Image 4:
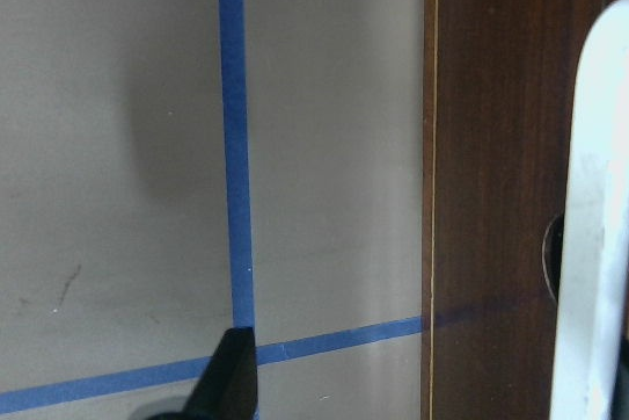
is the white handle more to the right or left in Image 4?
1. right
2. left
1
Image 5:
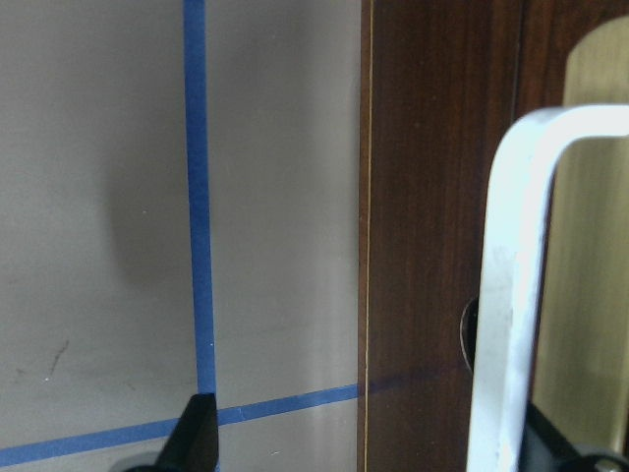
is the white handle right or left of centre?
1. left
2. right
2
